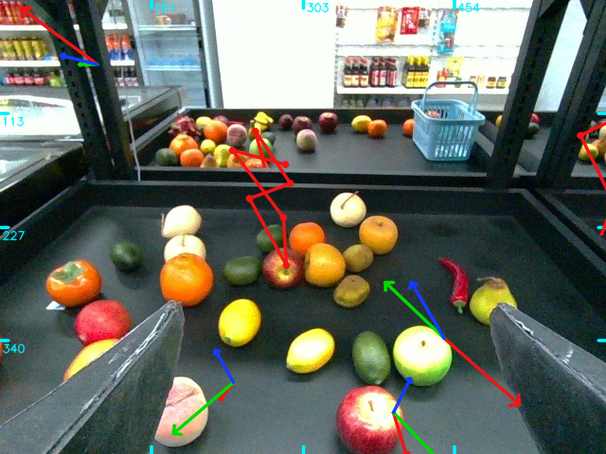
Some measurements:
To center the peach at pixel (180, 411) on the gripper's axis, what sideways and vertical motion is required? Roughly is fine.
0.16 m to the left / 0.35 m down.
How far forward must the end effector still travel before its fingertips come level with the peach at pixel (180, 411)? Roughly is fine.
0.21 m.
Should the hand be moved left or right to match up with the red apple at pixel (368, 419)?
Right.
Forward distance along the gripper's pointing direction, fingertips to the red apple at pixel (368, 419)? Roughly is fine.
0.20 m.
